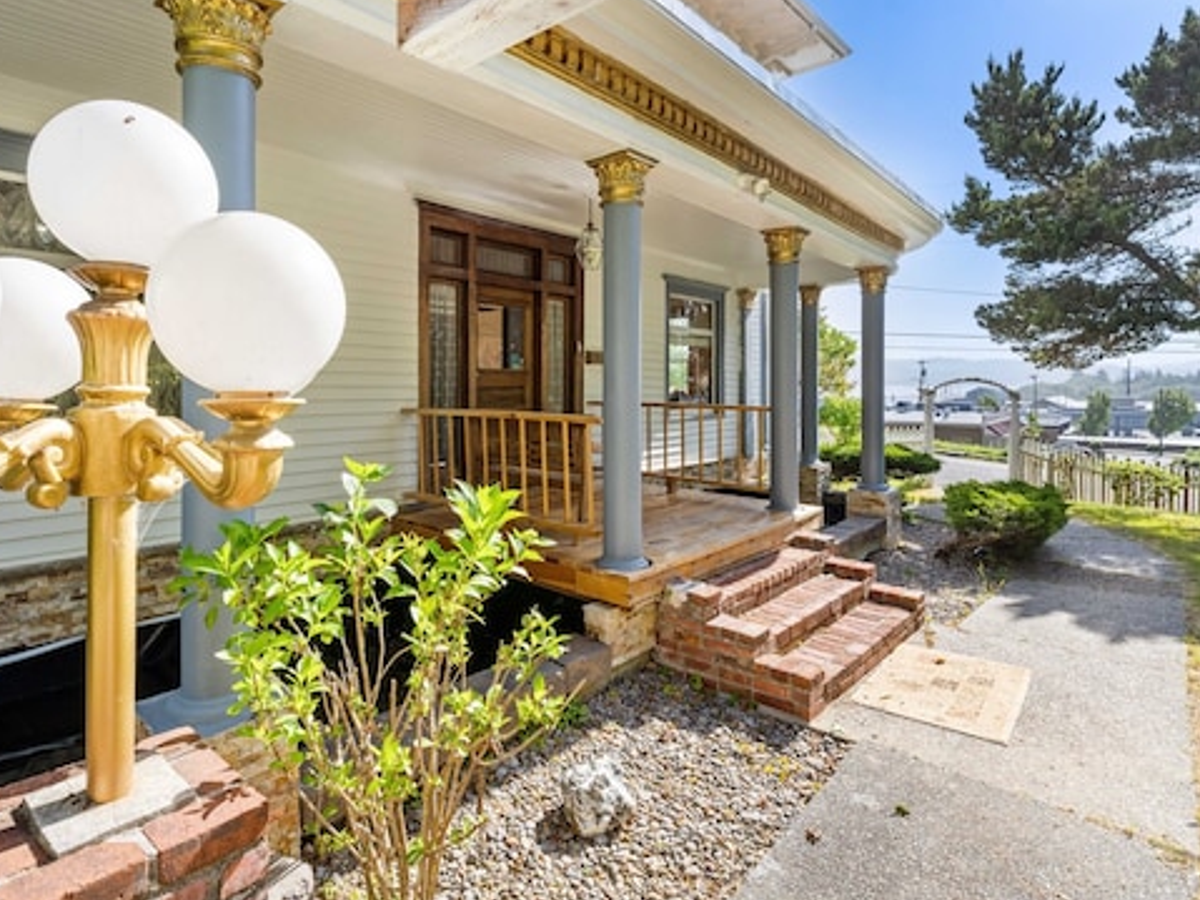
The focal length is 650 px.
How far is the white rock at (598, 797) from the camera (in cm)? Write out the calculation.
Edges: (574, 764), (613, 831)
Actual size ≈ 30.6 cm
Size in pixels = sqrt((613 - 574)^2 + (831 - 764)^2) = 78 px
Distance = focal length * actual size / size in pixels = 650 * 30.6 / 78 = 255.0 cm
